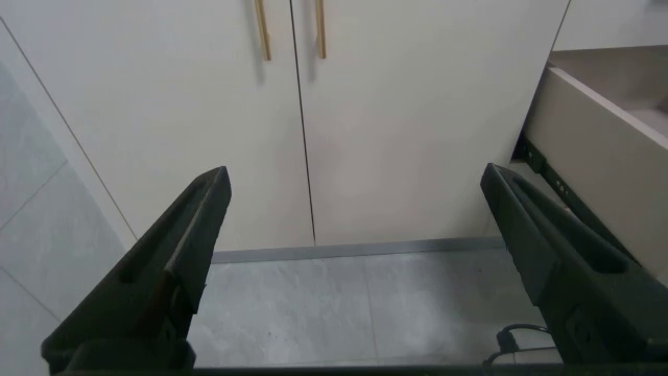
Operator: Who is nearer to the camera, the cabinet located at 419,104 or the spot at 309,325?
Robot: the cabinet located at 419,104
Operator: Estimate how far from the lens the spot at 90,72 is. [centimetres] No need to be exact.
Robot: 52 centimeters
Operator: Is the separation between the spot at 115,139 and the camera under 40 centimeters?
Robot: no
